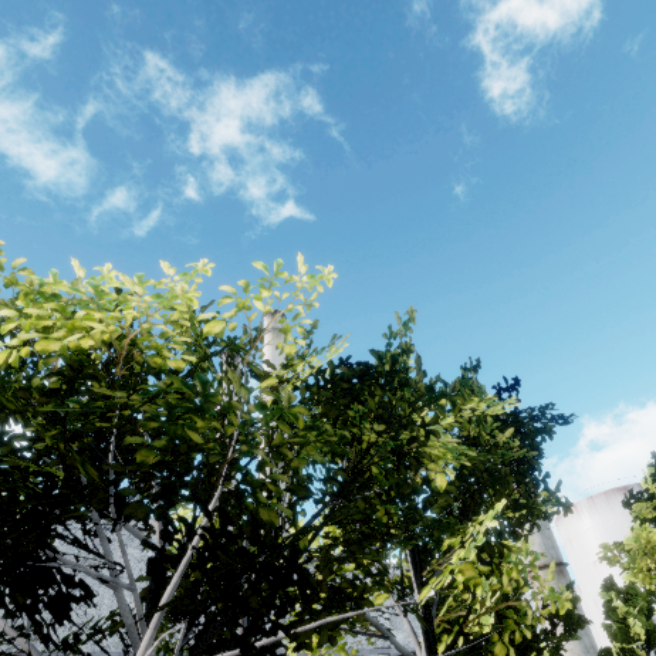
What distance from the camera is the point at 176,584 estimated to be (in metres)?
4.64

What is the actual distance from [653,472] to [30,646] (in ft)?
49.1

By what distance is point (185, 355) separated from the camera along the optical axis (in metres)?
4.75

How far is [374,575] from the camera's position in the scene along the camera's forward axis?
212 inches

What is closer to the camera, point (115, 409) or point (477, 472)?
point (115, 409)

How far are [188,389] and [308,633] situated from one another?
9.16ft

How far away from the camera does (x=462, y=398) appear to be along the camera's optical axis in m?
4.63

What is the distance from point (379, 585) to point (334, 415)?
2.05m

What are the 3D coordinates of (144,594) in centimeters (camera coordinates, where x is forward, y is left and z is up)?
(708, 275, -409)

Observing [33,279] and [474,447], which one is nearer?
[33,279]

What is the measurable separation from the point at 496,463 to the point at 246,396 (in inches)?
308

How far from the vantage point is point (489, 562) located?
9.84 meters

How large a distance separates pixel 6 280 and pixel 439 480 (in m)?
6.42

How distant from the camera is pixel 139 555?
38.3ft

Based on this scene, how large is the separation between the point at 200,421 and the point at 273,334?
35630 millimetres

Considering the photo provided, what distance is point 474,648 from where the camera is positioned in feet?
68.6

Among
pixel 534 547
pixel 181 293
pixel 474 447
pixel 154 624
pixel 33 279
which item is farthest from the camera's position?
pixel 534 547

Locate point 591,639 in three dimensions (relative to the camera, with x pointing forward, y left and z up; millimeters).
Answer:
(51473, -32440, -38565)

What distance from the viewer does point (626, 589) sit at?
22.3m

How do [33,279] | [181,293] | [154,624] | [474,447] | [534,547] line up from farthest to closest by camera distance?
[534,547] > [474,447] > [33,279] > [154,624] > [181,293]

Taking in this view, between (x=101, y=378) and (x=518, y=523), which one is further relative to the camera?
(x=518, y=523)

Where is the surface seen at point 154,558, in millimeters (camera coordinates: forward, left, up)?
(5069, 1856, -2541)

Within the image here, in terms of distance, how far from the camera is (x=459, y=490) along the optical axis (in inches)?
367
